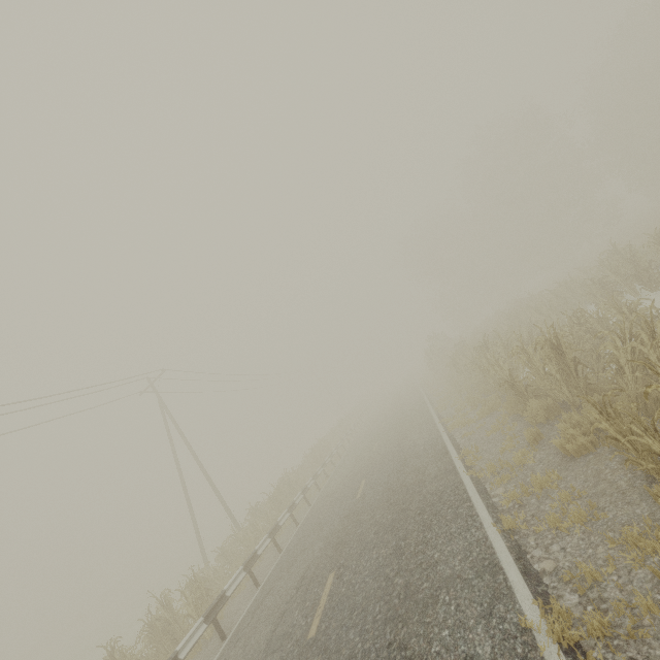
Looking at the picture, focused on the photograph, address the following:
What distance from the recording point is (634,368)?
6.18 metres

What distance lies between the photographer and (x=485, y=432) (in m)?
9.88

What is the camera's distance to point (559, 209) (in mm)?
34281

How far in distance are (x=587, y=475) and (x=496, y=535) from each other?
1743mm

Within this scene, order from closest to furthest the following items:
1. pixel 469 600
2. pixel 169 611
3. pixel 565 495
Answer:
pixel 469 600 < pixel 565 495 < pixel 169 611

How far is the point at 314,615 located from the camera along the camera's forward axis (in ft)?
20.7

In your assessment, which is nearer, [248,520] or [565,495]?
[565,495]

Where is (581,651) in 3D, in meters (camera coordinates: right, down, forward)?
(2.34, 2.99, 3.07)

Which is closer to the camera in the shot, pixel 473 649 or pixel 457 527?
pixel 473 649

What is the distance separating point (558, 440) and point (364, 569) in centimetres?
453

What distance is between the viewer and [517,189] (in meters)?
33.7

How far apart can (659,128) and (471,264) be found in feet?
64.1

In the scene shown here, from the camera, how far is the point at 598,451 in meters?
5.61

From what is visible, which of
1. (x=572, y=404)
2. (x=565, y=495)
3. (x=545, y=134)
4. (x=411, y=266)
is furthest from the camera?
(x=411, y=266)

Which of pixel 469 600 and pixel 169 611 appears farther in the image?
pixel 169 611

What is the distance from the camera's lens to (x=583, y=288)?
15359mm

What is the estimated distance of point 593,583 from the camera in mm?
3635

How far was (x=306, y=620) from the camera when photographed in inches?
249
